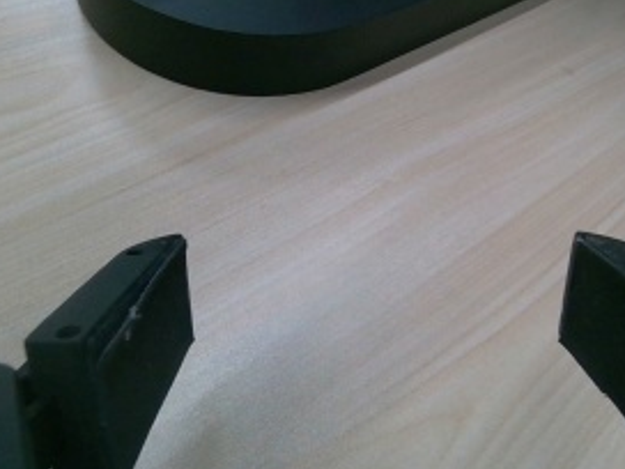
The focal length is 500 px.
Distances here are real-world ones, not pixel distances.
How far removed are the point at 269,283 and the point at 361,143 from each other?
7.0 centimetres

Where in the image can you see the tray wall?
(302, 63)

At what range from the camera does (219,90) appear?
0.196m

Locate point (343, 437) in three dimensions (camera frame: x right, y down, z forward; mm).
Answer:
(9, 56, 139)

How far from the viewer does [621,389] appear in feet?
0.263

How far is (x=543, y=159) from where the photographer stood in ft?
0.673

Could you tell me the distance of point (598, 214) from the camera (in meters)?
0.193

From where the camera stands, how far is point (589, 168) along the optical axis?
0.677ft

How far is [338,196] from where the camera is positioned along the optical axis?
0.591ft

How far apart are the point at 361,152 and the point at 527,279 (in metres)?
0.076

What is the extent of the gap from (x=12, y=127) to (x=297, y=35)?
10.4 centimetres

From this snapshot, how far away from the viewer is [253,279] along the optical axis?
15.9cm

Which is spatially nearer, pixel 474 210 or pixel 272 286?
pixel 272 286

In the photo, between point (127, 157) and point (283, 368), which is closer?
point (283, 368)

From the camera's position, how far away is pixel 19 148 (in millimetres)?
171

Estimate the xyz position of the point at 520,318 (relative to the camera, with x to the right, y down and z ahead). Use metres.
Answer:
(0.070, 0.028, 0.164)

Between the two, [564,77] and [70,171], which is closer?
[70,171]

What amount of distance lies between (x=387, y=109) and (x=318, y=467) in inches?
5.48
